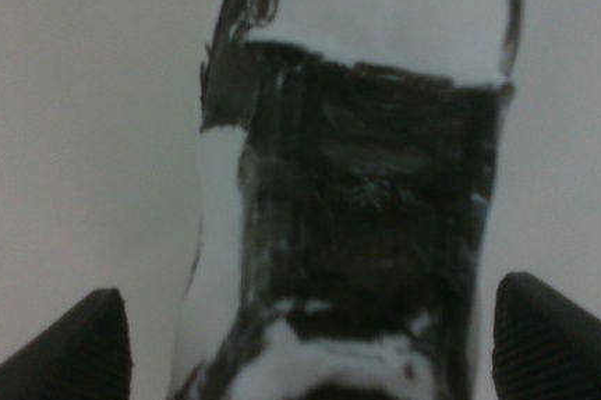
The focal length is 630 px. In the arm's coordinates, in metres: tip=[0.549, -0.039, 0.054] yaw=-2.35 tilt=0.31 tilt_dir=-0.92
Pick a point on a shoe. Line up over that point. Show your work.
Shoe: at (359, 184)
Where the gripper would land: (322, 324)
Gap right in the image ≈ 0.004 m
Gap up in the image ≈ 0.029 m
Image right, in the arm's axes = (cos(yaw), sin(yaw)) = (cos(-2.35), sin(-2.35)) = (-0.703, -0.711)
Image up, in the arm's axes = (-sin(yaw), cos(yaw)) = (0.711, -0.703)
Move = gap right × image right + gap up × image up = 0.004 × (-0.703, -0.711) + 0.029 × (0.711, -0.703) = (0.018, -0.023) m
Goal = tip + move = (0.549, -0.039) + (0.018, -0.023) = (0.567, -0.062) m
Distance to move = √(0.018² + (-0.023)²) = 0.029 m
Lined up before the move (within 0.02 m)? 0.029 ≥ 0.02, so no
